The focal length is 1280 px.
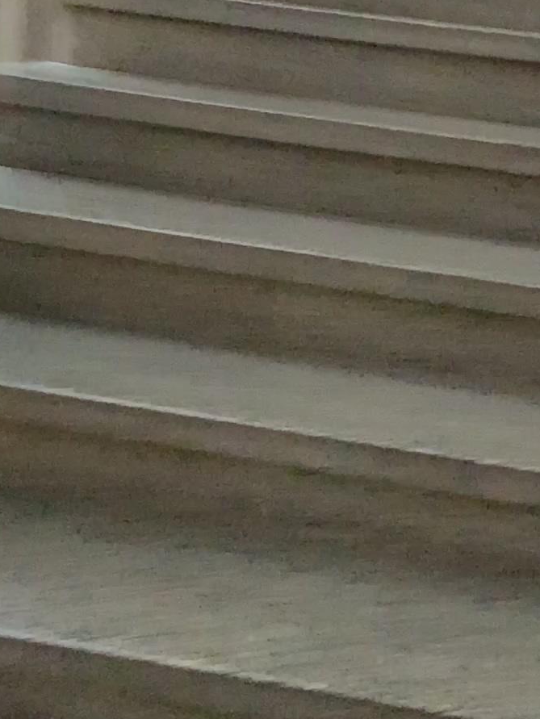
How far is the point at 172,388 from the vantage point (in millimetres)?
1662

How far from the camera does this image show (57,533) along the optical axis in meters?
1.58

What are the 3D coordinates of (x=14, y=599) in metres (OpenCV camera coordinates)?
(-0.27, 0.26, 1.41)

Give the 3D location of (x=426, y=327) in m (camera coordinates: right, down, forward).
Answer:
(0.22, -0.05, 1.81)

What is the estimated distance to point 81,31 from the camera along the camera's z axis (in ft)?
8.19

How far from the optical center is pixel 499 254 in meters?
1.82

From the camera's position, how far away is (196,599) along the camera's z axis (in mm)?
1437

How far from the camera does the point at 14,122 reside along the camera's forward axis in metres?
2.23

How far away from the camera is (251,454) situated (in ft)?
5.16

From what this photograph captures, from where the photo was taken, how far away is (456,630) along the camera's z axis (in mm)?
1411

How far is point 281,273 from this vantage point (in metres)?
1.84

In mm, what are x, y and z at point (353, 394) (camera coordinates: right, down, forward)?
(111, 46, 1693)
